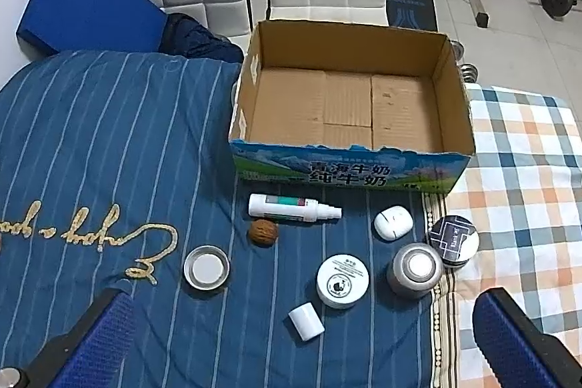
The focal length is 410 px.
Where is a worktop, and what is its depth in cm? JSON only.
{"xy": [141, 145], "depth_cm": 64.8}
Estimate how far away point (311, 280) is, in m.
0.548
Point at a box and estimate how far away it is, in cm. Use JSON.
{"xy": [351, 108], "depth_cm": 70.0}
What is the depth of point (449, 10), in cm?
202.3
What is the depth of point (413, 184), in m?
0.599
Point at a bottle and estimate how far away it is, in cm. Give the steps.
Position in the image: (291, 209)
Edge pixels: (248, 204), (341, 214)
Apparent span = sqrt((341 - 248)**2 + (214 - 204)**2) = 94 px
Real span ~ 13.5 cm
Distance = focal length * real span / apparent span = 410 * 13.5 / 94 = 58.9 cm
